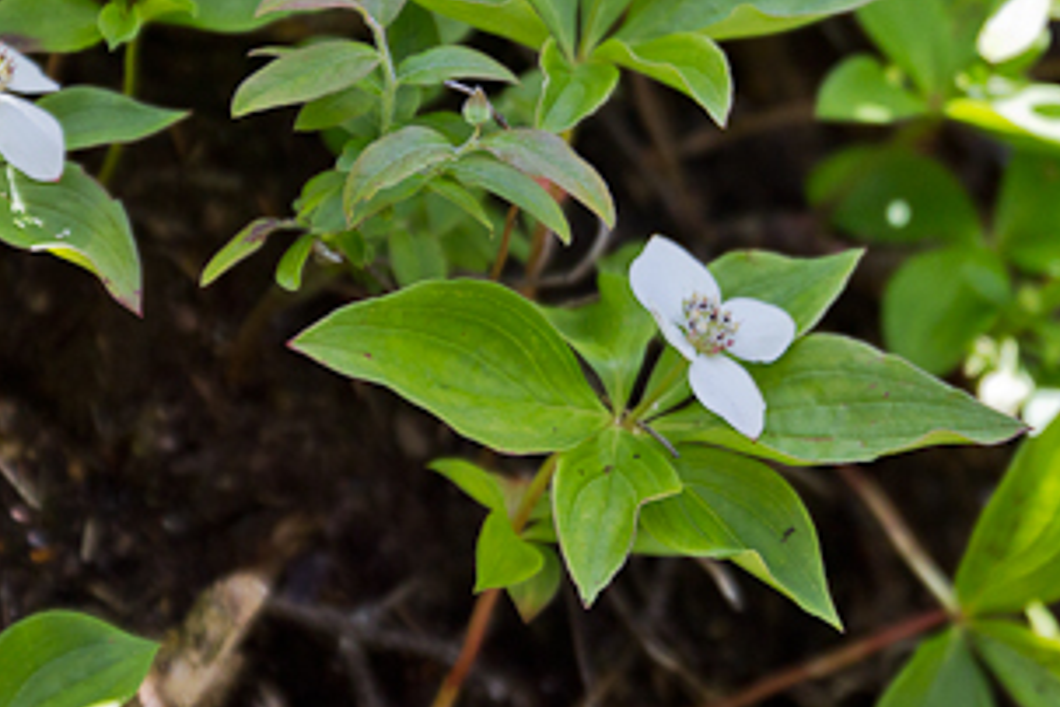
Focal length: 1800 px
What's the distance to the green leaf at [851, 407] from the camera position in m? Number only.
0.250
